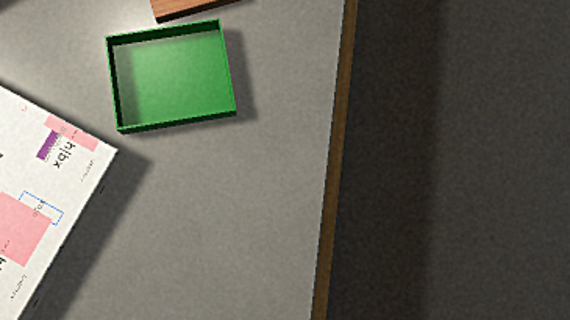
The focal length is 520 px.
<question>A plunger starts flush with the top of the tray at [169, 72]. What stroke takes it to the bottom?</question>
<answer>21 mm</answer>
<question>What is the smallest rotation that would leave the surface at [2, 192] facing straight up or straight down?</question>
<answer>0°</answer>
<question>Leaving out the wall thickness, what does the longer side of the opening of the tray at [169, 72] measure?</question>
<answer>86 mm</answer>
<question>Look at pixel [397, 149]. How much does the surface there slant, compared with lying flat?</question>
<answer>90°</answer>
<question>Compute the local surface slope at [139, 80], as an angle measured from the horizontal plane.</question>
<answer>0°</answer>
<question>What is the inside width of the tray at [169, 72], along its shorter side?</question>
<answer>70 mm</answer>
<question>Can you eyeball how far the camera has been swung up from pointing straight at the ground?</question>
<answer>8°</answer>
